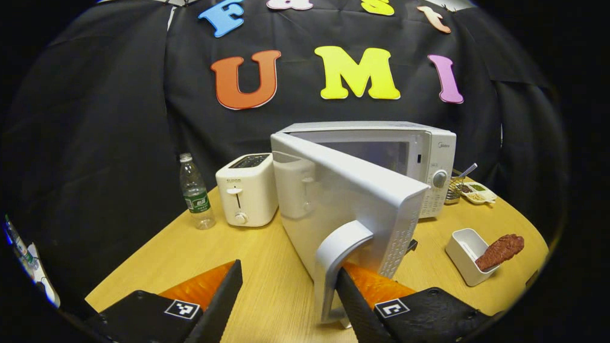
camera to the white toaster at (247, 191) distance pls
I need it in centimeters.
About 39.9 cm.

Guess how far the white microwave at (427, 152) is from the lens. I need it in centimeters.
Approximately 34.6 cm.

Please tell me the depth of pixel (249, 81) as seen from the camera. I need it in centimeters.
Estimated at 67.5 cm.

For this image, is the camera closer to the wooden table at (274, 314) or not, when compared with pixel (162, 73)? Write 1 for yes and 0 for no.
1

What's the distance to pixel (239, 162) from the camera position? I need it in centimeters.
48.7 cm, roughly.

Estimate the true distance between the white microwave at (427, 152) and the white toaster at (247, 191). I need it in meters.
I'd say 0.398 m.

